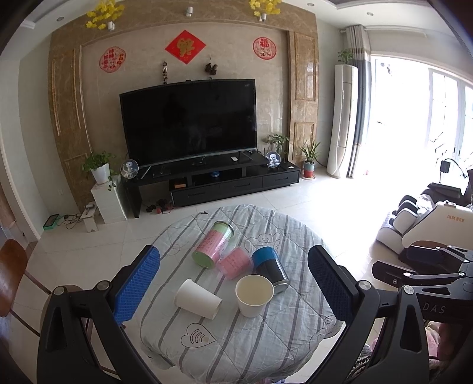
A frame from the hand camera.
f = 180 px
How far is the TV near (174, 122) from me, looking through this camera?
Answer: about 1.662 m
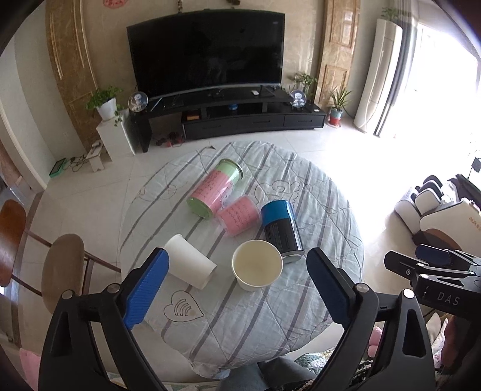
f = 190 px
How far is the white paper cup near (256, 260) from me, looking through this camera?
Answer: about 0.256 m
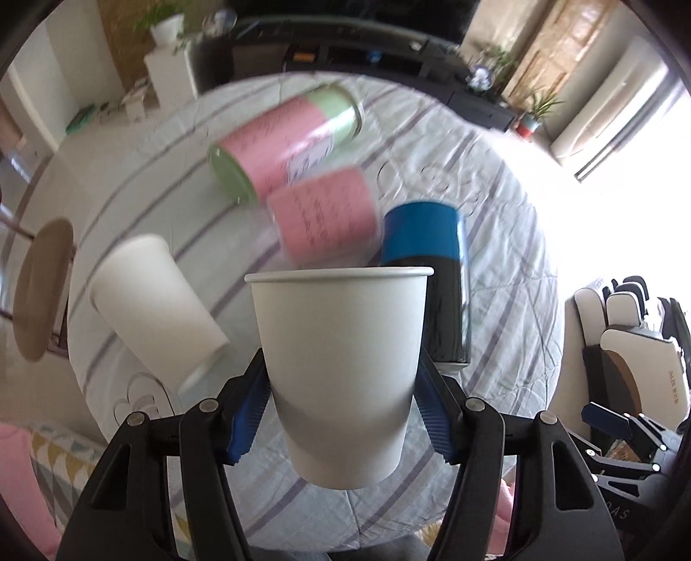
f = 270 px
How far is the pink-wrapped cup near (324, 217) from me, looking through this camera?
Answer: about 0.164 m
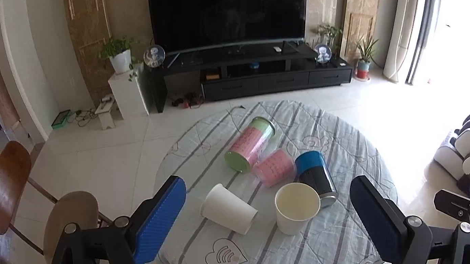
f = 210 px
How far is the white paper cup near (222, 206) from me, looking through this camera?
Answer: about 0.328 m
